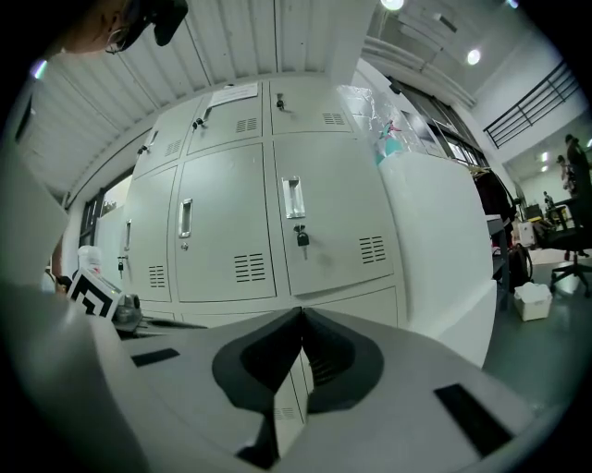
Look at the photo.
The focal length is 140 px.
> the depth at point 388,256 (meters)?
0.314m
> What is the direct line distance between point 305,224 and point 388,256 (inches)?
8.7in
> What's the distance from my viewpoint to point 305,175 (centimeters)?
34.2cm
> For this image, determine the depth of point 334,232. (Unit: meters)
0.319m
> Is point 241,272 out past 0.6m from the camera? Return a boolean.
false
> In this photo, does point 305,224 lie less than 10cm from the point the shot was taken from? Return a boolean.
false
